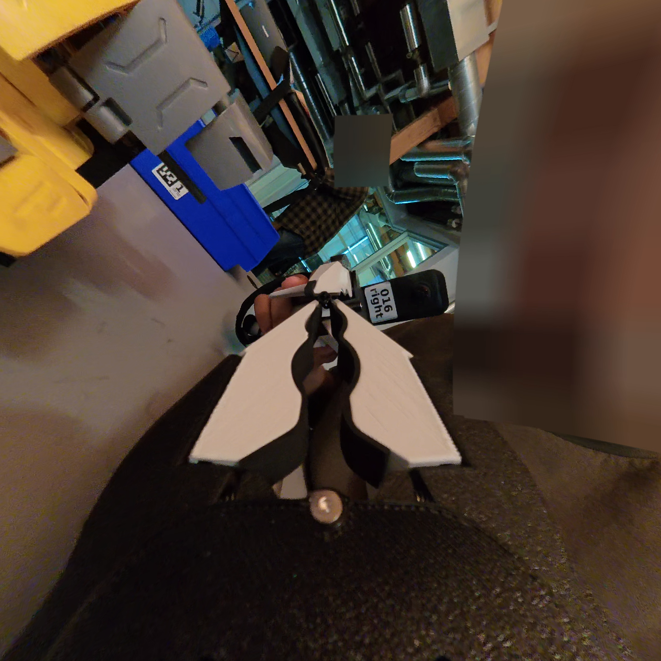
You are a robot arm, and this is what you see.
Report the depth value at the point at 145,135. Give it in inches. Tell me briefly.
Seen from the camera, the point at 145,135 lies at a depth of 3.2 in.

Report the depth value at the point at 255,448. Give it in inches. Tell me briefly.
Seen from the camera, the point at 255,448 lies at a depth of 2.6 in.

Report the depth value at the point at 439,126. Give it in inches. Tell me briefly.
Seen from the camera, the point at 439,126 lies at a depth of 105.5 in.

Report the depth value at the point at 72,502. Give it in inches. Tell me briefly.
Seen from the camera, the point at 72,502 lies at a depth of 3.7 in.

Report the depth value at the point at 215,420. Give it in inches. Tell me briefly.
Seen from the camera, the point at 215,420 lies at a depth of 2.9 in.

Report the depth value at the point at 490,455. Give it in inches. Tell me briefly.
Seen from the camera, the point at 490,455 lies at a depth of 2.6 in.

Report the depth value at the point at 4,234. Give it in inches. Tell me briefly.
From where the picture was taken, the point at 4,234 is about 1.9 in away.

